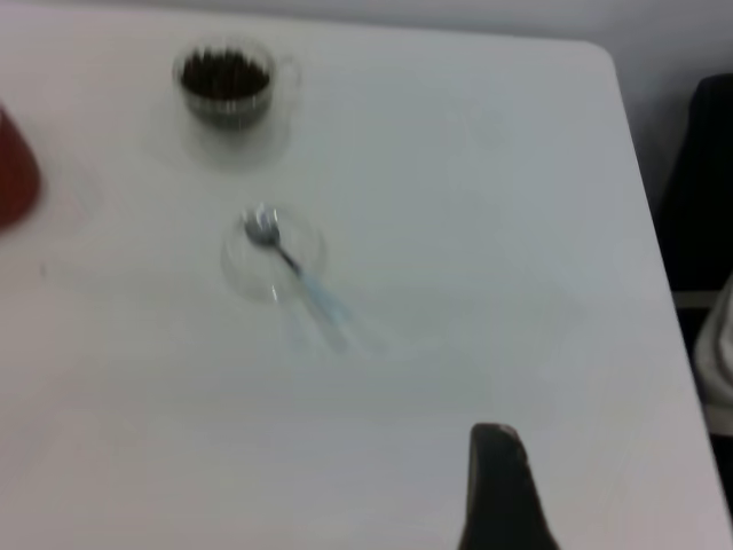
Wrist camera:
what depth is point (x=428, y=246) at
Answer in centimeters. 59.1 cm
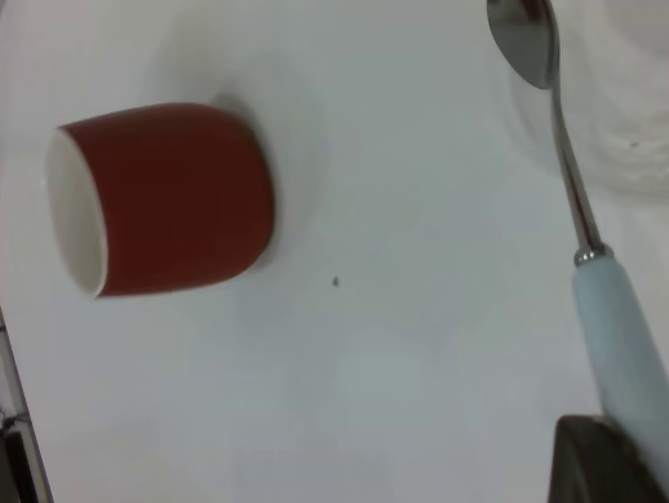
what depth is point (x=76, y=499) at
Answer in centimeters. 80.6 cm
